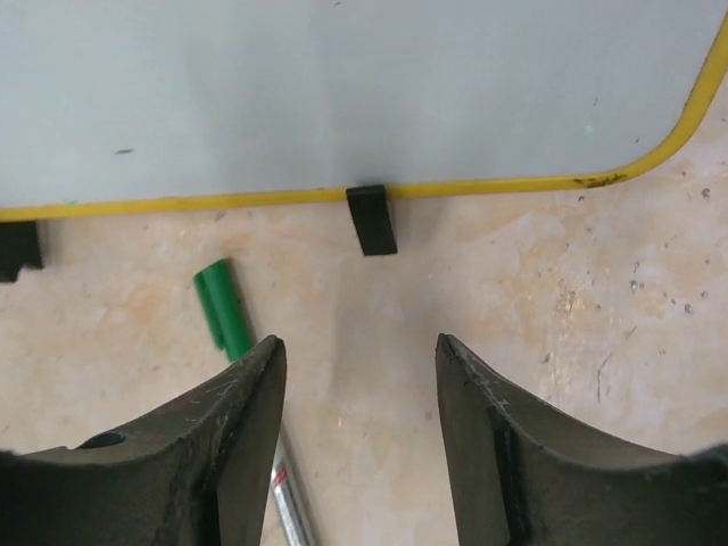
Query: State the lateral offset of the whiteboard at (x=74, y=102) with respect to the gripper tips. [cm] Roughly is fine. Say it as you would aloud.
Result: eight centimetres to the left
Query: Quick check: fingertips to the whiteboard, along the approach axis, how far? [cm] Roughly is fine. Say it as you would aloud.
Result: five centimetres
